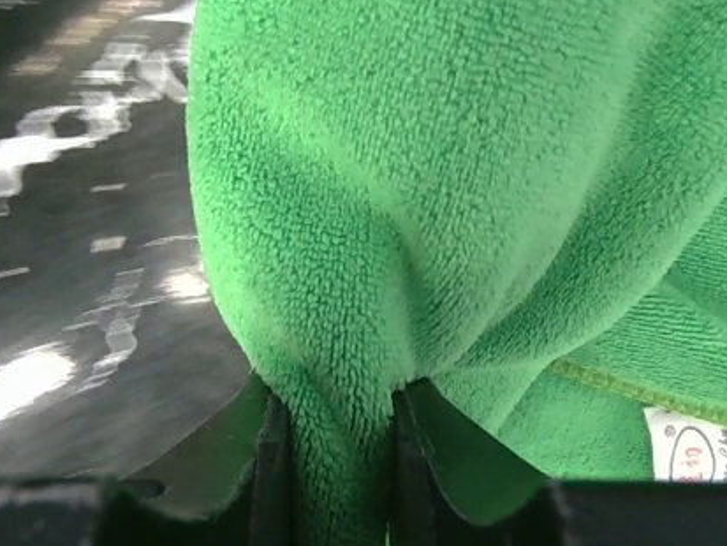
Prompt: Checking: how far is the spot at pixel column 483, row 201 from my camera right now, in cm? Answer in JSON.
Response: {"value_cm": 10.9}

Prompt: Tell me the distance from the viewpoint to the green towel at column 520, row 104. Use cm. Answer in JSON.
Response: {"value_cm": 10.6}

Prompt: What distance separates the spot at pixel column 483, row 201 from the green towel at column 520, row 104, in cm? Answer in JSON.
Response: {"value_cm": 1.6}

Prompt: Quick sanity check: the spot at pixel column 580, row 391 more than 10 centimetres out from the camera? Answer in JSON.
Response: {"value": true}

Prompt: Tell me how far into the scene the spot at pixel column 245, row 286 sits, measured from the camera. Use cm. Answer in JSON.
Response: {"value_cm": 10.4}

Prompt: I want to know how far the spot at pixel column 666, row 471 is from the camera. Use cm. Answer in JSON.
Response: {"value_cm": 17.4}

